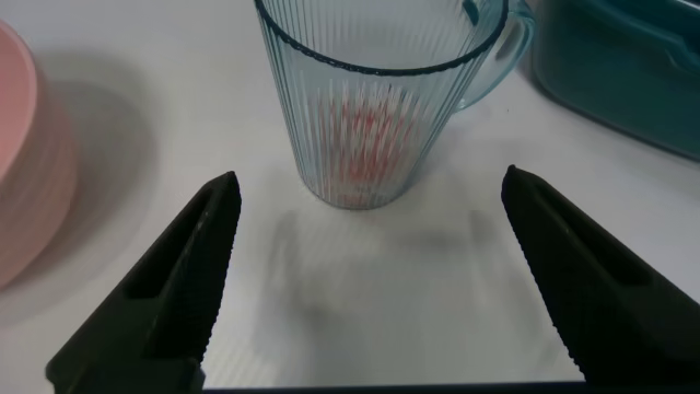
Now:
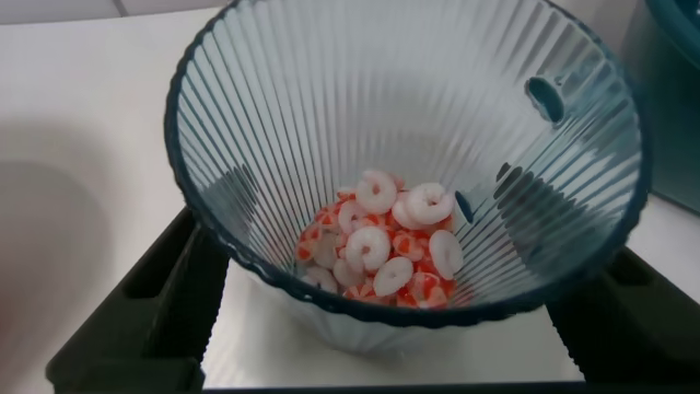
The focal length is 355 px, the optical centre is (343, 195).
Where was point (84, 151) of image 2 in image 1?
[116, 73]
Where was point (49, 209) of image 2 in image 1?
[94, 115]
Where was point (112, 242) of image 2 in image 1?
[149, 138]
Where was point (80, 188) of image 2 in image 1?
[117, 100]
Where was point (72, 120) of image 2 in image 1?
[101, 49]
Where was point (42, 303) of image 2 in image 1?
[100, 179]
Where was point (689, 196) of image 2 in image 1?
[579, 100]
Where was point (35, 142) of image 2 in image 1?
[72, 66]
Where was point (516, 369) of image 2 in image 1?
[454, 215]
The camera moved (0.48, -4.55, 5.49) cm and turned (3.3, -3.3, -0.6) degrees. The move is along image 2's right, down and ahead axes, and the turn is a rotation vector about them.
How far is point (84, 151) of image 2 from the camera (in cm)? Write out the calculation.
Same point in image 1: (116, 73)
Lens distortion: small
Corrected for the turn = (116, 73) rotated by (-3.3, 3.3, 0.6) degrees = (149, 97)
Parallax in x = 149 - 84 = 65 px
Pixels from centre = 149 - 343 = -194 px
Depth = (focal length * move right - pixels from centre * move ahead) / parallax = (355 * 0.48 - (-194) * 5.49) / 65 = (170.4 - (-1065.06)) / 65 = 1235.46 / 65 = 19.0 cm
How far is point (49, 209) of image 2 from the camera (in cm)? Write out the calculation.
Same point in image 1: (94, 115)
Lens distortion: small
Corrected for the turn = (94, 115) rotated by (-3.3, 3.3, 0.6) degrees = (127, 136)
Parallax in x = 127 - 49 = 78 px
Pixels from centre = 127 - 343 = -216 px
Depth = (focal length * move right - pixels from centre * move ahead) / parallax = (355 * 0.48 - (-216) * 5.49) / 78 = (170.4 - (-1185.84)) / 78 = 1356.24 / 78 = 17.4 cm
